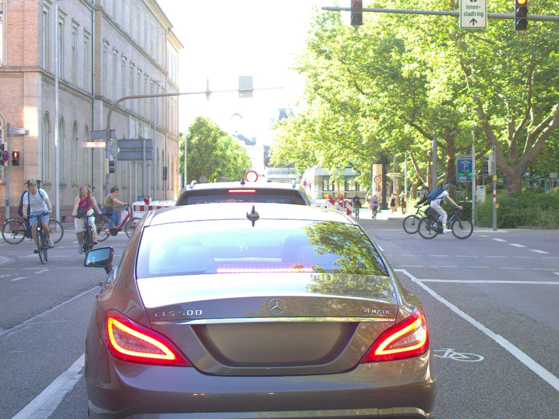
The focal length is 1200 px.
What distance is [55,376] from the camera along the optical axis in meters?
10.1

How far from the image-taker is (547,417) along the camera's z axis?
8.22 metres

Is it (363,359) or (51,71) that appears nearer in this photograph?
(363,359)

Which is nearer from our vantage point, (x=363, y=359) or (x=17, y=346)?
(x=363, y=359)

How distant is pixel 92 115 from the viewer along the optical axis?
177 feet

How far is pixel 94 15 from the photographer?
177ft

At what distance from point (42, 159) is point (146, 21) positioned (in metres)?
26.9

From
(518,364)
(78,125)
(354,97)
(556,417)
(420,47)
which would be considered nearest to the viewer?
(556,417)

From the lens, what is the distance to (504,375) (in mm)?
10010

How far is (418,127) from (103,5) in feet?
73.1

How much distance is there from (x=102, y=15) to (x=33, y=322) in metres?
43.1

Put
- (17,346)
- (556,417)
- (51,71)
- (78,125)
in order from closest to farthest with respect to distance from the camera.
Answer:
(556,417) < (17,346) < (51,71) < (78,125)

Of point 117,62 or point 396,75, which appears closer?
point 117,62

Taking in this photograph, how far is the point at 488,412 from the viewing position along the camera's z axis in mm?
8358

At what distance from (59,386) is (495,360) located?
13.0 feet

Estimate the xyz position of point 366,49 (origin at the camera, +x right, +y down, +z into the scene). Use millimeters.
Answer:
(5106, -9339, 70558)

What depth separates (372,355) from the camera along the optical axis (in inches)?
225

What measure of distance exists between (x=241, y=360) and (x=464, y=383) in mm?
4292

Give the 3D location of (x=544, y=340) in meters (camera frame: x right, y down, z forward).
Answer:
(2.75, 1.36, 12.46)

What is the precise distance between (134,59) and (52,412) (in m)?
58.2

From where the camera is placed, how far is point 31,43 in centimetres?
4445

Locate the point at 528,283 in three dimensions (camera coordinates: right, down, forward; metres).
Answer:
(4.28, 1.27, 20.59)

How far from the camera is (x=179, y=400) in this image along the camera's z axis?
5609 mm
